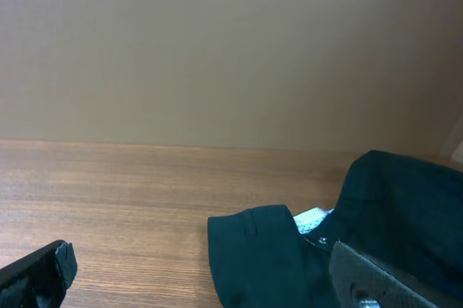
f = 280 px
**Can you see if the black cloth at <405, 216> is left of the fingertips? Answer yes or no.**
no

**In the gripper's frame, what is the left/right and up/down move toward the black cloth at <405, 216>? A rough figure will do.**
right: 24 cm and down: 14 cm

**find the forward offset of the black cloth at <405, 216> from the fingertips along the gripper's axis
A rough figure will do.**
about 20 cm

